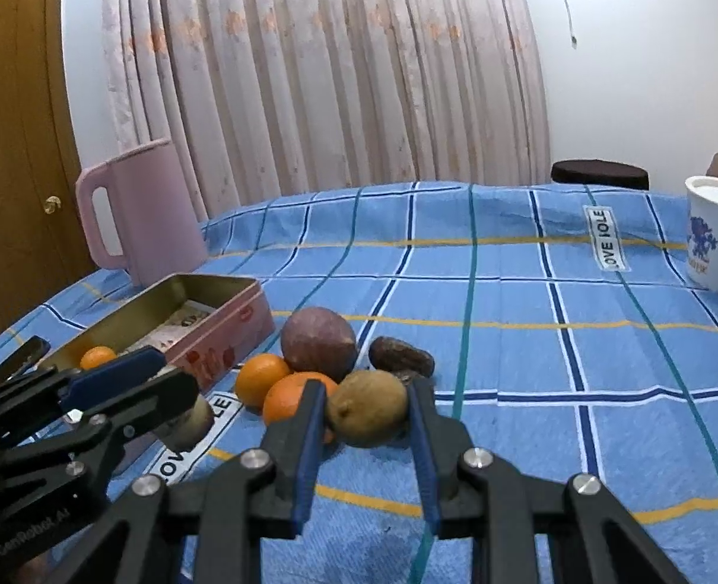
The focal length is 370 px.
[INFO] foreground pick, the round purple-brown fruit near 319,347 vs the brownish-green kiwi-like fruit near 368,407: The brownish-green kiwi-like fruit
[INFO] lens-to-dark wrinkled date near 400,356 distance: 0.208m
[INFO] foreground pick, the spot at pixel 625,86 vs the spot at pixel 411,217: The spot at pixel 411,217
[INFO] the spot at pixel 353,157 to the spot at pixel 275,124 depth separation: 0.221m
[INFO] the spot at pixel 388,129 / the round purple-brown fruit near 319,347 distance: 1.399m
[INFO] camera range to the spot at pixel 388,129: 1.413m
